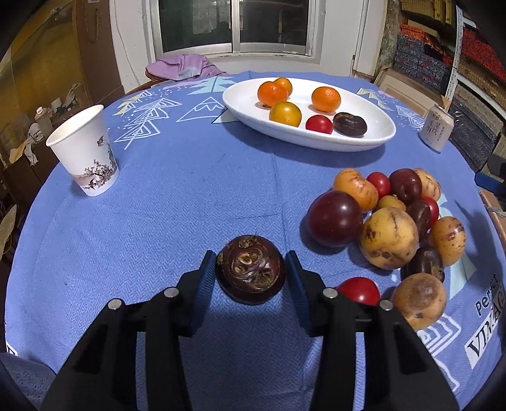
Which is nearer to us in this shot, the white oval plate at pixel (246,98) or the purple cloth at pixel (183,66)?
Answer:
white oval plate
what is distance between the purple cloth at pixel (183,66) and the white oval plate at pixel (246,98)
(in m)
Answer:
0.802
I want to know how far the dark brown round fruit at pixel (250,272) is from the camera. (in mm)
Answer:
101
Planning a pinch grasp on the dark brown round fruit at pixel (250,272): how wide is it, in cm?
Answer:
4.0
